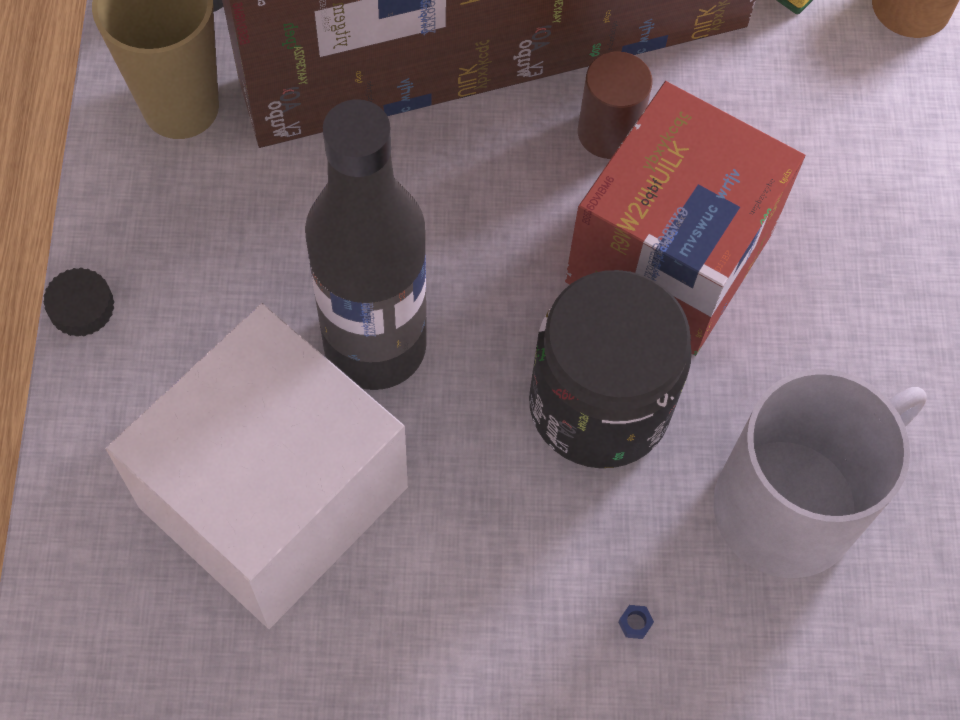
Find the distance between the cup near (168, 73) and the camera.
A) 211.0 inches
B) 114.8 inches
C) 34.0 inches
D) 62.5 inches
C)
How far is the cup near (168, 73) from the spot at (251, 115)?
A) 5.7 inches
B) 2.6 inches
B)
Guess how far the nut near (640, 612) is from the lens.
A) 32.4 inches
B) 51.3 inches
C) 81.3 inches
A)
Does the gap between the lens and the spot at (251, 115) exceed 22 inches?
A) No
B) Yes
B)
